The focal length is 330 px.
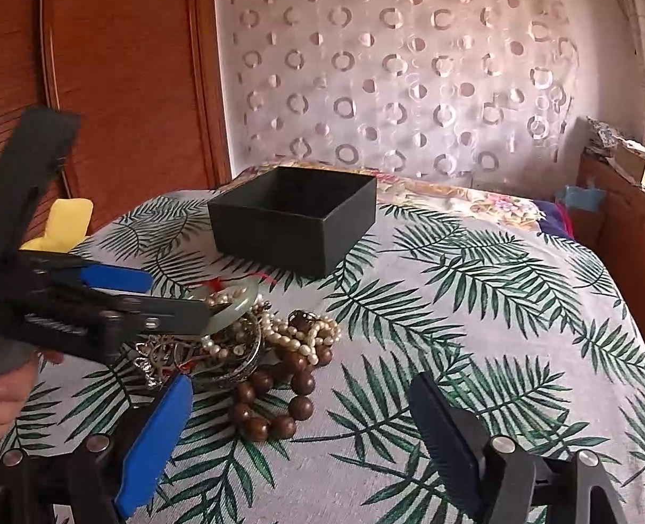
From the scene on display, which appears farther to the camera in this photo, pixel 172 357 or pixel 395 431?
pixel 172 357

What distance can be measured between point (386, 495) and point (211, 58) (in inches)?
96.85

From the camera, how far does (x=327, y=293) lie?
0.264 meters

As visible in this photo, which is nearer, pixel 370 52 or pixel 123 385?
pixel 123 385

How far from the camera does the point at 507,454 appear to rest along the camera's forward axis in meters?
0.064

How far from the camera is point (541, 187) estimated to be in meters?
1.767

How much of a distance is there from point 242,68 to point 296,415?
2422 millimetres

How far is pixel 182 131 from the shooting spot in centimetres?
118.9

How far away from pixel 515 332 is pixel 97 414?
0.997 feet

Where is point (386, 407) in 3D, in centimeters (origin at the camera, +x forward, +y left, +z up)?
(17.2, -3.8, -8.2)

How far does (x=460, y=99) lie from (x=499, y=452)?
2.129 meters

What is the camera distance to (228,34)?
188.0 centimetres

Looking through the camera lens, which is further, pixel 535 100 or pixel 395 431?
pixel 535 100

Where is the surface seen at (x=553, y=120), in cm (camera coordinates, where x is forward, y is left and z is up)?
(152.8, -144.8, 91.6)

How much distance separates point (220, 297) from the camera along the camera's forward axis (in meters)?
0.222

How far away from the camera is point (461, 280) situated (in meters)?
0.275

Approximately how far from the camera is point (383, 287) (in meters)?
0.269

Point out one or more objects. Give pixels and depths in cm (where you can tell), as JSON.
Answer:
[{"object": "yellow plush toy", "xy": [62, 226], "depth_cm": 53.1}, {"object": "patterned bedspread", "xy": [489, 331], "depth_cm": 21.8}, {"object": "bangle", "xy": [242, 306]}]
